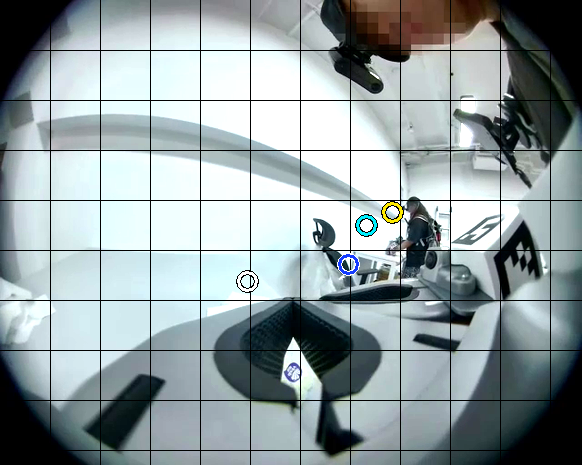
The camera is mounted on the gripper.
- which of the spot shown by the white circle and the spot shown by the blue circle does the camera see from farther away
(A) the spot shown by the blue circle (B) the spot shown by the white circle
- (A) the spot shown by the blue circle
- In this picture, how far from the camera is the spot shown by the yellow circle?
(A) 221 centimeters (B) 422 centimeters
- (A) 221 centimeters
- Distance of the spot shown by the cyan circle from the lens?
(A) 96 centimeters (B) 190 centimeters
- (B) 190 centimeters
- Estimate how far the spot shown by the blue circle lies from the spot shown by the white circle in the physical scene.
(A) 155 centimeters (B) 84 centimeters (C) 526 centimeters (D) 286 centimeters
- (A) 155 centimeters
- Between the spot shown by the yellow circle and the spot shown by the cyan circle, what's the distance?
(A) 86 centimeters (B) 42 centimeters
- (A) 86 centimeters
